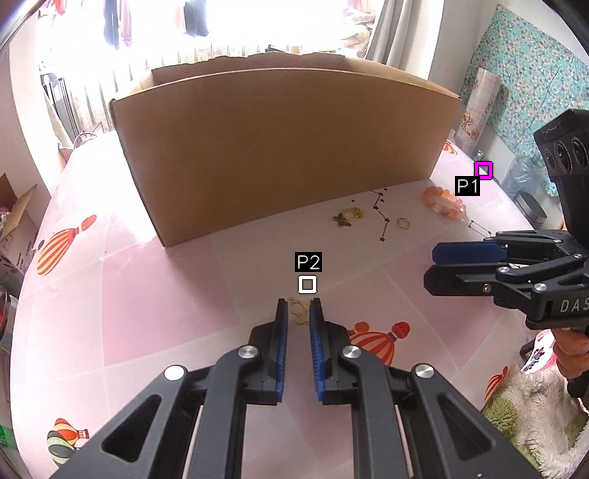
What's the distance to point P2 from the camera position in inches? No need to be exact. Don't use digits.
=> six inches
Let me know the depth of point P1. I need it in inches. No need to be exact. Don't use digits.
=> thirteen inches
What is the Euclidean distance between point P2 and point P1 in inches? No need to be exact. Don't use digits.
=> seventeen inches
